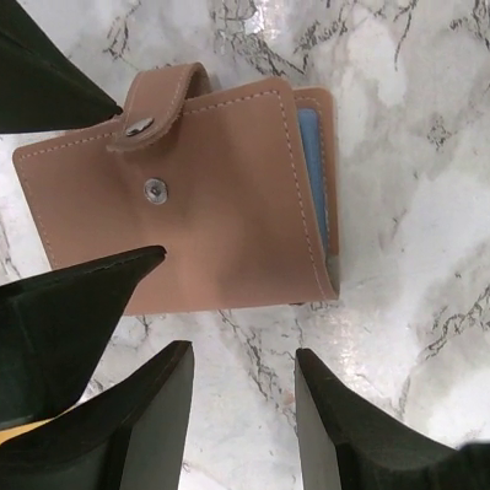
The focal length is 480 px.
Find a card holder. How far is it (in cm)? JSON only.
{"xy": [220, 177], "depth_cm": 15.9}
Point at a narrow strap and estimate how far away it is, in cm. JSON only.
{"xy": [160, 91], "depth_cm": 15.3}
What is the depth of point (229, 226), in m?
0.17
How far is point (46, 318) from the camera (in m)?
0.09
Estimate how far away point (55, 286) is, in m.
0.09
